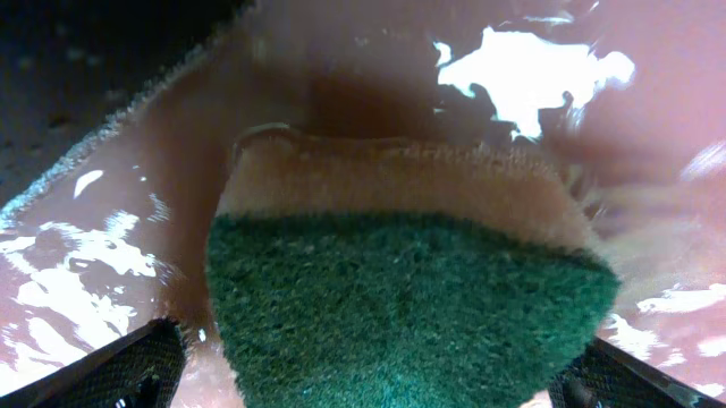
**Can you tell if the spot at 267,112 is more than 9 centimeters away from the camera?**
nope

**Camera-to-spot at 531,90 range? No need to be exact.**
roughly 6 centimeters

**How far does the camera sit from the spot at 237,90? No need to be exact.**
roughly 6 centimeters

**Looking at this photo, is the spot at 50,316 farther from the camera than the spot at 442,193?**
yep

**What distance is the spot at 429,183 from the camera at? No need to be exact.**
roughly 6 centimeters

